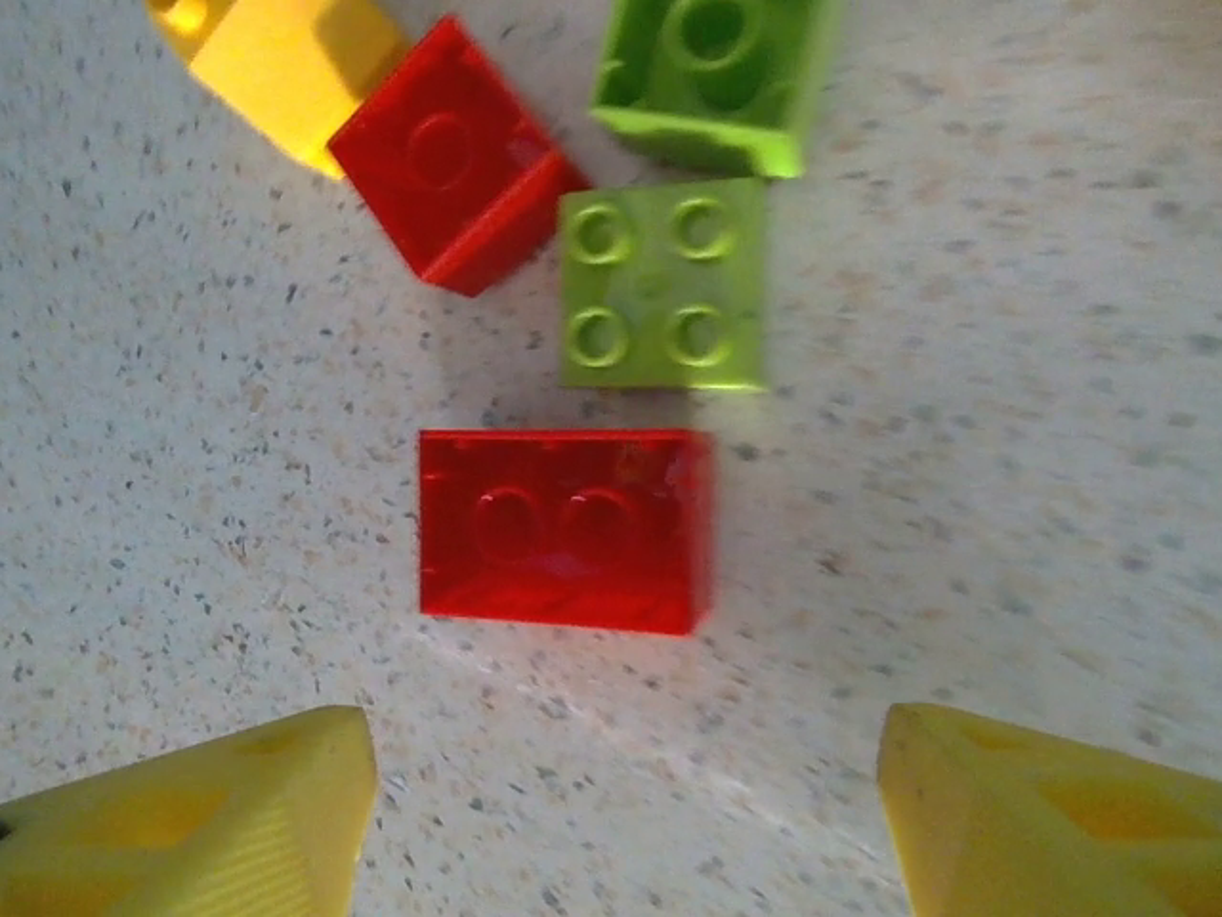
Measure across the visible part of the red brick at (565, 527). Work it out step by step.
Physical size ~ 3.1 cm
Opposite edges: (565, 430), (565, 625)
Size in the image = 625 - 430 = 195 px
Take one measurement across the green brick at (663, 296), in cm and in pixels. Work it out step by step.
Physical size ~ 3.1 cm
Opposite edges: (663, 186), (663, 388)
Size in the image = 388 - 186 = 202 px
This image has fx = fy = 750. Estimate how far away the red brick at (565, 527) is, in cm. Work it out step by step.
Distance from the camera = focal length * physical size / size in the image = 750 * 3.1 / 195 = 11.9 cm
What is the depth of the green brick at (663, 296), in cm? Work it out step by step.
Distance from the camera = focal length * physical size / size in the image = 750 * 3.1 / 202 = 11.5 cm
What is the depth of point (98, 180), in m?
0.178
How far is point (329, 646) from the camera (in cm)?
16.3
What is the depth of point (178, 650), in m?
0.176
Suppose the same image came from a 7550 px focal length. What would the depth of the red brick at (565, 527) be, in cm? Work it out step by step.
Distance from the camera = focal length * physical size / size in the image = 7550 * 3.1 / 195 = 120.0 cm
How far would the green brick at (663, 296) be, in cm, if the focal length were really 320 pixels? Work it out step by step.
Distance from the camera = focal length * physical size / size in the image = 320 * 3.1 / 202 = 4.9 cm
